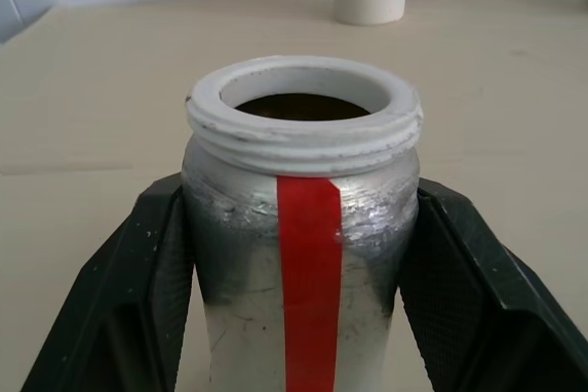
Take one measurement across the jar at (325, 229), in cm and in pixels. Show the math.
True span ~ 4.0 cm
Edge pixels: (191, 229), (412, 229)
Apparent span = 412 - 191 = 221 px
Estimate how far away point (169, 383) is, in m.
0.068
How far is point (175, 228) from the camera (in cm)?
7.3
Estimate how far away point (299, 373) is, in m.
0.078
